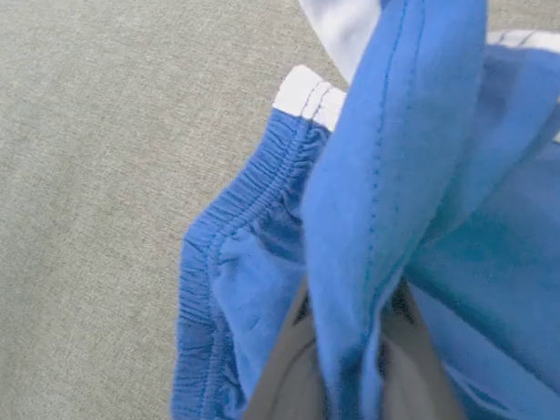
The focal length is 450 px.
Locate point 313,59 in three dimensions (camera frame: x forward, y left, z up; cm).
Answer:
(22.3, -1.7, 7.5)

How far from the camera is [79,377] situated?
0.733 feet

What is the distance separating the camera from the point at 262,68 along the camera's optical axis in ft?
0.765

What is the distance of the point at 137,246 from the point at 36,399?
8.6 centimetres

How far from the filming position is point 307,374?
7.0cm

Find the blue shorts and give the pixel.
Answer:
(548, 253)

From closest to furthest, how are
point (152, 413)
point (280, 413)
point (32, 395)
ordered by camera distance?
point (280, 413) → point (152, 413) → point (32, 395)

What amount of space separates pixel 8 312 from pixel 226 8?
0.201 meters

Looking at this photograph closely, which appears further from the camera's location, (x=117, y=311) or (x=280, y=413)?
(x=117, y=311)

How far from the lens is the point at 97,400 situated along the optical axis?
216 millimetres

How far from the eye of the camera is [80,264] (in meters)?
0.240

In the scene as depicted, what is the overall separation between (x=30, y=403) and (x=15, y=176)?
0.124 metres

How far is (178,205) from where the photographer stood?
225 millimetres

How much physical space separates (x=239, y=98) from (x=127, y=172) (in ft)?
0.228

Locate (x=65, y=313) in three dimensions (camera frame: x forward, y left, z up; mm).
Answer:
(237, 103, -50)

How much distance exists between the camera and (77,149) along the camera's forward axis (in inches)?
10.42

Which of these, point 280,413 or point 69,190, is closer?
point 280,413

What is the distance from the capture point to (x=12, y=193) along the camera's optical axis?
275mm
